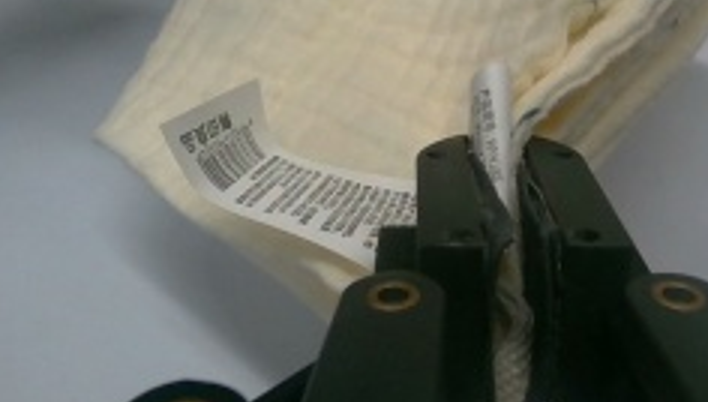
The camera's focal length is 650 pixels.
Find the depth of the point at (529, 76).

110 mm

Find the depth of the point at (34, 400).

202 mm

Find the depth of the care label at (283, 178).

128 mm

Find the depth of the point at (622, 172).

178 mm

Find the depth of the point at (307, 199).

120 mm

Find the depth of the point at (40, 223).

234 mm

